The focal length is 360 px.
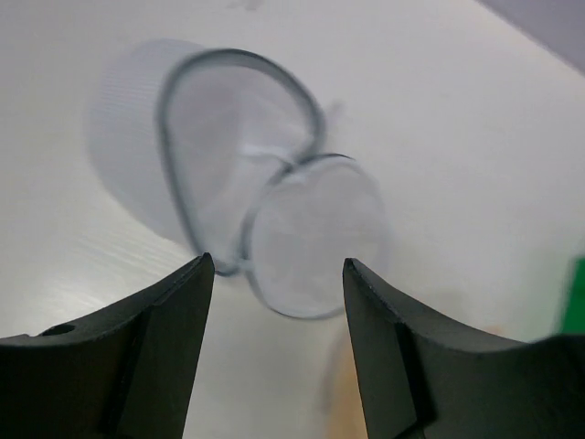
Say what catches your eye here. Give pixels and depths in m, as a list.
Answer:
- main dome (214, 146): 0.363 m

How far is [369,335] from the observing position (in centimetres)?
10.3

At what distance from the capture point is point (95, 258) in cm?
32.8

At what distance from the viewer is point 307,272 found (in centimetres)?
37.2

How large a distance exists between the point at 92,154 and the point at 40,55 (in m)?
0.10

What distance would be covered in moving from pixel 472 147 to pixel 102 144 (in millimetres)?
412

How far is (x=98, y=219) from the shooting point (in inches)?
13.06

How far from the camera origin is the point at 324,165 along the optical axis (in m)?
0.39

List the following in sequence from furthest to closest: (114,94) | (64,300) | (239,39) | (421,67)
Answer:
(421,67) > (239,39) > (114,94) > (64,300)

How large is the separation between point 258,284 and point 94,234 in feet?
0.53

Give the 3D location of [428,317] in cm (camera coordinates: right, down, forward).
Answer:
(3.3, 2.3, 8.5)

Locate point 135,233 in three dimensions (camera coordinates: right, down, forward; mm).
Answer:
(-147, 11, 338)

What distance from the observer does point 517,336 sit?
16.72 inches

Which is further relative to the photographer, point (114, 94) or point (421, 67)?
point (421, 67)

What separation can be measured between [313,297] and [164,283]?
27.2cm

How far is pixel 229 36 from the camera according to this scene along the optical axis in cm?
37.8

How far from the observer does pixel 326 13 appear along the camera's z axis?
40.6 centimetres

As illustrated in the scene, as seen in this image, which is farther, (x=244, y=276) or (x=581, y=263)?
(x=581, y=263)
